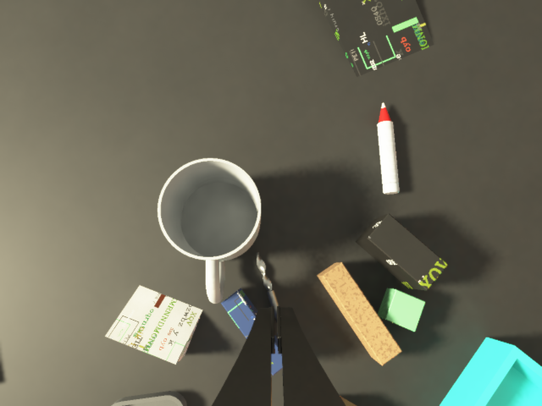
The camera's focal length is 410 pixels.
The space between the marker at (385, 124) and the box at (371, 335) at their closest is 3.1 inches.
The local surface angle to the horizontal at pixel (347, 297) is 0 deg.
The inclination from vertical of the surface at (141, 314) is 49 deg.
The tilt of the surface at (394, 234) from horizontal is 0 deg.
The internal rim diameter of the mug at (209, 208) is 2.8 inches.
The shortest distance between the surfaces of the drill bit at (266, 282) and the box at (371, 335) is 1.6 inches.
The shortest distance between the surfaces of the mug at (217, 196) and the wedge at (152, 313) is 1.2 inches.
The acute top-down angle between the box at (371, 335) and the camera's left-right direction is 57 deg.
